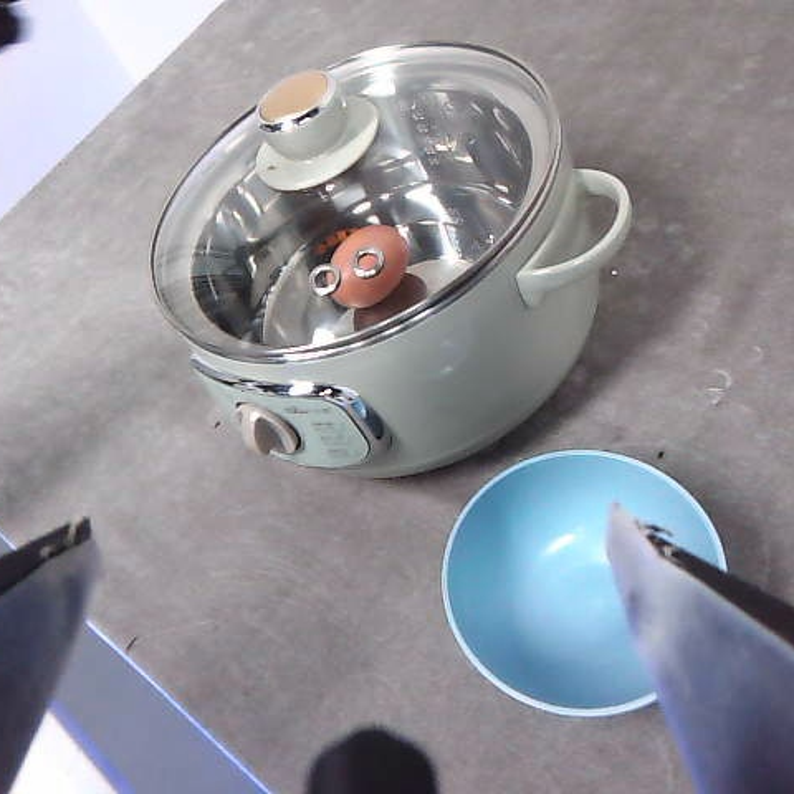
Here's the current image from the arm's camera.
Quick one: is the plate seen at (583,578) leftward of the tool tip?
no
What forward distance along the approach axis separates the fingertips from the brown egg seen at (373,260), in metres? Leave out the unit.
0.326
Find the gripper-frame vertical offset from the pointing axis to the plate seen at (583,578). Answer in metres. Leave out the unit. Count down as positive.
0.144
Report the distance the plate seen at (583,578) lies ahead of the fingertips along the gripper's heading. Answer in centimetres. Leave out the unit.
19.3
